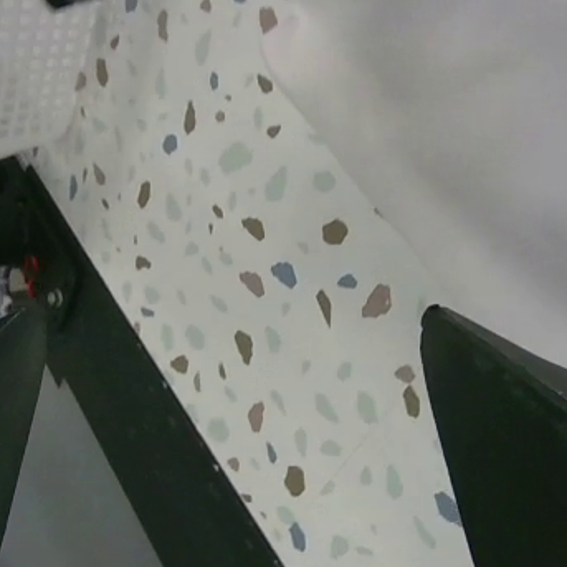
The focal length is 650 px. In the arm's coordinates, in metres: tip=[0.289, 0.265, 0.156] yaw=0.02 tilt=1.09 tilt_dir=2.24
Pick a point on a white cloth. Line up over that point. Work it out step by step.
White cloth: at (516, 50)
Spot straight below the gripper: (524, 267)
Offset right in the image ≈ -0.004 m
Offset up in the image ≈ 0.079 m
Image right, in the arm's axes = (cos(yaw), sin(yaw)) = (cos(0.02), sin(0.02)) = (1.000, 0.020)
Image up, in the arm's axes = (-sin(yaw), cos(yaw)) = (-0.020, 1.000)
Move = offset right · image right + offset up · image up = -0.004 · (1.000, 0.020) + 0.079 · (-0.020, 1.000) = (-0.006, 0.079) m
Target = tip + move = (0.289, 0.265) + (-0.006, 0.079) = (0.283, 0.344) m
Length of the move = √((-0.006)² + 0.079²) = 0.079 m
Already lined up (within 0.02 m)? 0.079 ≥ 0.02, so no
